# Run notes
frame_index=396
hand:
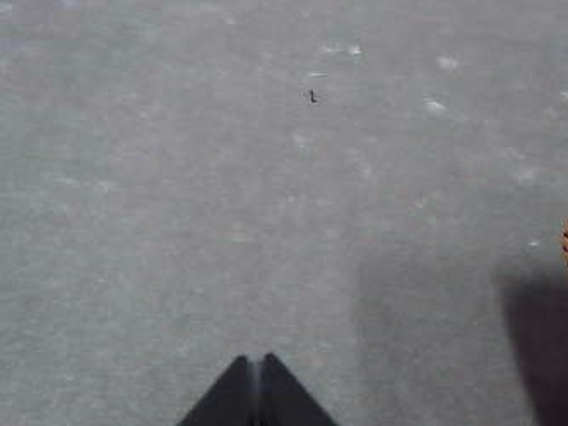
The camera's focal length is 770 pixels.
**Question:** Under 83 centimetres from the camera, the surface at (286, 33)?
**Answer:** Yes.

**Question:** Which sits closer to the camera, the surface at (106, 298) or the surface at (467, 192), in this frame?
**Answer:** The surface at (106, 298).

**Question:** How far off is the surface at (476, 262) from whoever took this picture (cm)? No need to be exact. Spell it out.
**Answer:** Thirty-six centimetres.

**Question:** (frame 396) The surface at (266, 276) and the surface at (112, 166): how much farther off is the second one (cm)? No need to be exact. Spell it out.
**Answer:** Five centimetres.

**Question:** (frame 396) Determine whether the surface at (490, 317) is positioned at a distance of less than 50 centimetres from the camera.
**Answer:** Yes.

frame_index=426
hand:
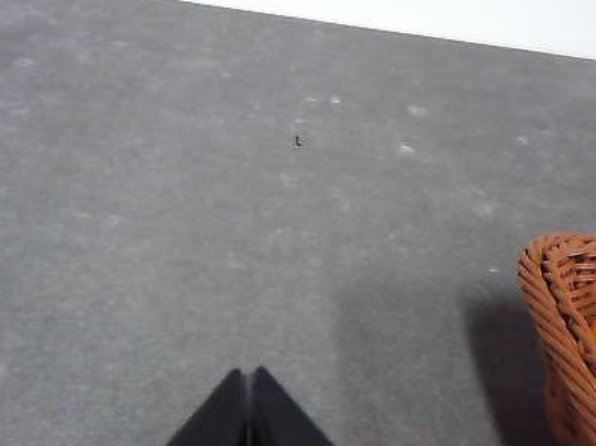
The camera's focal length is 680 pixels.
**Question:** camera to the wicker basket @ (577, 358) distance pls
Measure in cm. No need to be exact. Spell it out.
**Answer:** Twenty-three centimetres.

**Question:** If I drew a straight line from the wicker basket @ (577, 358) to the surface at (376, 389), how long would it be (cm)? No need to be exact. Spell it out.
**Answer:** Nine centimetres.

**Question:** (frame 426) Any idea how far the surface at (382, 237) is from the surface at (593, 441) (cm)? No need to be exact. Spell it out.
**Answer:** Twenty centimetres.

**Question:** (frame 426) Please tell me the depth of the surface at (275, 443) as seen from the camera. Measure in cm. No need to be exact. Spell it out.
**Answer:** Ten centimetres.

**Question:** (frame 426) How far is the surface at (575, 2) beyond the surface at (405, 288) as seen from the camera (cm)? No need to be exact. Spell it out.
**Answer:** Thirty-six centimetres.

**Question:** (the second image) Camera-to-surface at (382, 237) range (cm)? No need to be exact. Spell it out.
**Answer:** Thirty-nine centimetres.

